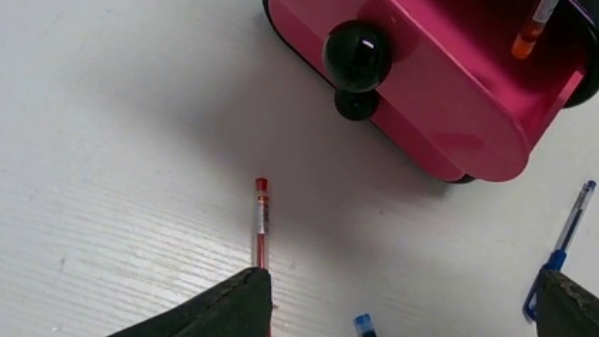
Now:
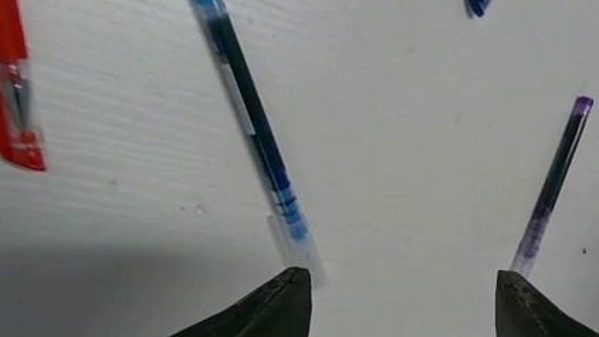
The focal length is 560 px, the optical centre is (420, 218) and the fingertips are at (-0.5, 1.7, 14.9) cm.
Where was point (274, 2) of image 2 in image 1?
[400, 322]
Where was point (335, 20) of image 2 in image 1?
[437, 330]
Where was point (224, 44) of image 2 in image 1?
out of view
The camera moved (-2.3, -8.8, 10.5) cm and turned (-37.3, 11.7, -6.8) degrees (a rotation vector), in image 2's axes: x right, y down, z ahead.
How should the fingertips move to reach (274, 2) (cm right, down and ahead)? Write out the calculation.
Same point in image 1: (400, 322)
Lens distortion: small
Corrected for the turn = (400, 322) rotated by (37.3, -11.7, 6.8) degrees = (281, -80)
Parallax in y = -80 - 2 = -82 px
Pixels from centre = -80 - 218 = -298 px
Depth = (focal length · move down - pixels from centre · move ahead) / parallax = (560 · (-8.8) - (-298) · 10.5) / (-82) = (-4928 - (-3129)) / (-82) = -1799 / (-82) = 21.9 cm
Right of the camera = (x - centre x) · depth / focal length = (274 - 420) · 21.9 / 560 = -5.7 cm
Down from the camera = (y - centre y) · depth / focal length = (2 - 218) · 21.9 / 560 = -8.4 cm
Offset = (right, down, depth) - fingertips = (-5.7, -8.4, 21.9) - (-0.5, 1.7, 14.9) = (-5.2, -10.1, 7.0) cm
Would closing now pinch that exact spot? no
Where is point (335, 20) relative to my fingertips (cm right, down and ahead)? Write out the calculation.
Same point in image 1: (437, 330)
Lens distortion: small
Corrected for the turn = (437, 330) rotated by (37.3, -11.7, 6.8) degrees = (323, -63)
Parallax in y = -63 - 20 = -83 px
Pixels from centre = -63 - 218 = -281 px
Depth = (focal length · move down - pixels from centre · move ahead) / parallax = (560 · (-8.8) - (-281) · 10.5) / (-83) = (-4928 - (-2950.5)) / (-83) = -1977.5 / (-83) = 23.8 cm
Right of the camera = (x - centre x) · depth / focal length = (335 - 420) · 23.8 / 560 = -3.6 cm
Down from the camera = (y - centre y) · depth / focal length = (20 - 218) · 23.8 / 560 = -8.4 cm
Offset = (right, down, depth) - fingertips = (-3.6, -8.4, 23.8) - (-0.5, 1.7, 14.9) = (-3.1, -10.1, 8.9) cm
Would closing now pinch that exact spot? no
